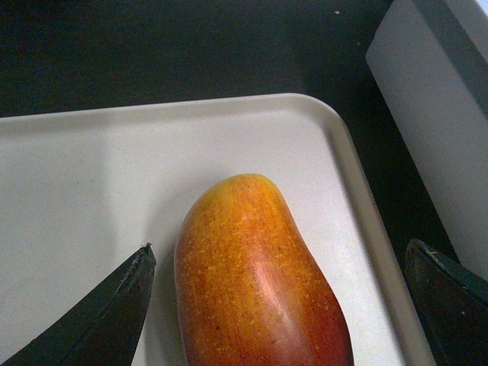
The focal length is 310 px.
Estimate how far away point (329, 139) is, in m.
0.188
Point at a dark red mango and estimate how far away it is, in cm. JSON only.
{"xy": [260, 281], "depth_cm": 10.0}
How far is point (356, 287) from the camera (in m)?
0.152
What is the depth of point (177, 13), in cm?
24.5
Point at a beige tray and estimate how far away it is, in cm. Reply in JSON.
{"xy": [91, 175], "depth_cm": 17.3}
